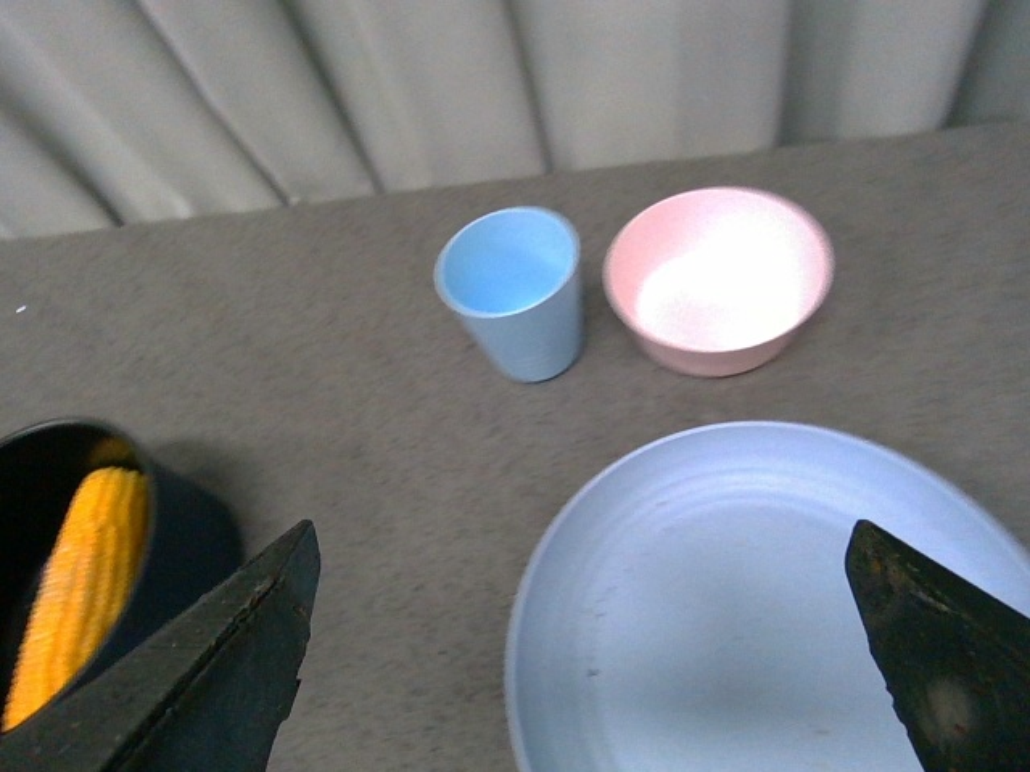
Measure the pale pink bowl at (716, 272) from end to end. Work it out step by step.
Actual size ≈ 12.1 cm
Edge pixels: (643, 348), (790, 201)
Size in pixels = √((790 − 643)² + (348 − 201)²) = 208 px
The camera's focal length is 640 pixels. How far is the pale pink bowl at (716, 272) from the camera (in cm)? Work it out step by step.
Depth = focal length × actual size ÷ size in pixels = 640 × 12.1 ÷ 208 = 37.2 cm
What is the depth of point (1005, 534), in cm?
26.3
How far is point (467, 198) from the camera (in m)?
0.501
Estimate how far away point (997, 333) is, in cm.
34.3
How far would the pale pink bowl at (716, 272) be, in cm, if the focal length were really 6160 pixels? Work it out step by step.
Depth = focal length × actual size ÷ size in pixels = 6160 × 12.1 ÷ 208 = 358.3 cm
